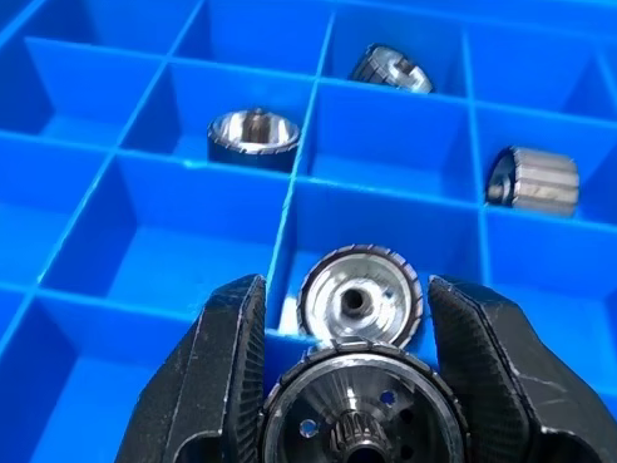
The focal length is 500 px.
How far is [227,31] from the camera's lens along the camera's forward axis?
20.7 centimetres

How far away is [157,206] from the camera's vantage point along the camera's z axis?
0.159m

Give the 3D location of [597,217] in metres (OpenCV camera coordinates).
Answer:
(0.100, -0.004, 0.174)

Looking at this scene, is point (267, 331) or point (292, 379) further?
point (267, 331)

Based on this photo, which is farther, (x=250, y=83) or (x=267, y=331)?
(x=250, y=83)

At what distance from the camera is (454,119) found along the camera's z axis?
0.176 metres

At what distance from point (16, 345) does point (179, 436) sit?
2.93 inches

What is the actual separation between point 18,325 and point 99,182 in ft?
0.151

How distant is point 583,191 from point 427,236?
72 mm

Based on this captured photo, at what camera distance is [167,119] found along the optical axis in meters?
0.180

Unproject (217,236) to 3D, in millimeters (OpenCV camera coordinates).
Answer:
(-30, 2, 166)

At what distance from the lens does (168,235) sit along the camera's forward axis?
0.545ft

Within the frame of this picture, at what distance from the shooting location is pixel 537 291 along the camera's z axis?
164 millimetres

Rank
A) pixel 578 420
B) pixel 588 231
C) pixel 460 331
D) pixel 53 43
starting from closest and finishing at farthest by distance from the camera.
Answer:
pixel 578 420 → pixel 460 331 → pixel 588 231 → pixel 53 43

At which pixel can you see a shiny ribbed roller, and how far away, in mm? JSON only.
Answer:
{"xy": [363, 452], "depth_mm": 73}

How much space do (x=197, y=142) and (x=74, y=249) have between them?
7.7 cm

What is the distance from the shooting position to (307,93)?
177mm

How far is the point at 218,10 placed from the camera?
0.203m
